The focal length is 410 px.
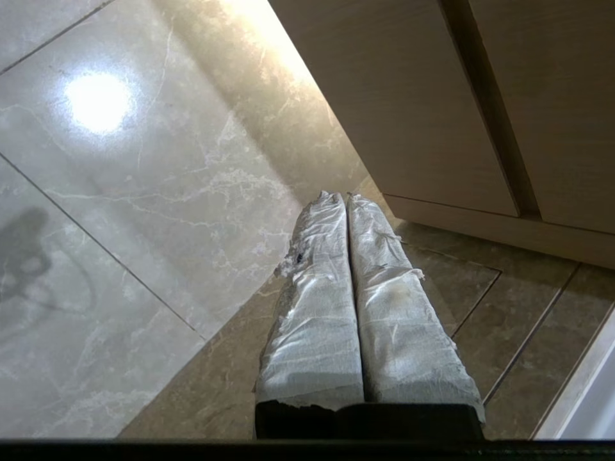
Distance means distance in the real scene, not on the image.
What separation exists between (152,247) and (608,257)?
27.61 inches

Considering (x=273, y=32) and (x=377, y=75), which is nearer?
(x=377, y=75)

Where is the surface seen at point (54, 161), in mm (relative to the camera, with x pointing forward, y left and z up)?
(660, 406, 110)

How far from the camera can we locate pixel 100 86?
675 millimetres

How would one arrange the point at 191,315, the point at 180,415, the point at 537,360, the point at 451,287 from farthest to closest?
the point at 191,315 > the point at 180,415 > the point at 451,287 > the point at 537,360

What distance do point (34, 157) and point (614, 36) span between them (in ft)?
2.435

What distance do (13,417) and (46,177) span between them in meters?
0.413

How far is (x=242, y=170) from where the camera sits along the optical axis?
83.5cm

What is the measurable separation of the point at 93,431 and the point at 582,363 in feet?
2.592

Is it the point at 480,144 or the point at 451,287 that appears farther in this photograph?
the point at 451,287

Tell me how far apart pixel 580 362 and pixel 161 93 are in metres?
0.731

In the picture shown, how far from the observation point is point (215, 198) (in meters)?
0.815

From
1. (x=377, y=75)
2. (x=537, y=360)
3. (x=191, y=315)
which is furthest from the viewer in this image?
(x=191, y=315)

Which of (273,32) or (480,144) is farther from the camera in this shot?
(273,32)

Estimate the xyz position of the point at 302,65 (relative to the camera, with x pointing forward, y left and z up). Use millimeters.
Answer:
(863, 12, 343)

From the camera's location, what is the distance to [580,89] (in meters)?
0.360

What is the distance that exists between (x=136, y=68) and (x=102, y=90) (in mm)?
69

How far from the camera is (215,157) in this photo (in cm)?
80.1

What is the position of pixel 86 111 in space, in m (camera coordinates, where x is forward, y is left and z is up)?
(0.671, 0.360, 0.194)

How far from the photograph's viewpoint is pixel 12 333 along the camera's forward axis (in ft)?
2.207

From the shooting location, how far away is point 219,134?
79.8 cm

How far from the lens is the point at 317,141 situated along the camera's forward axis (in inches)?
36.16

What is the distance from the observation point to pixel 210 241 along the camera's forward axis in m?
0.825
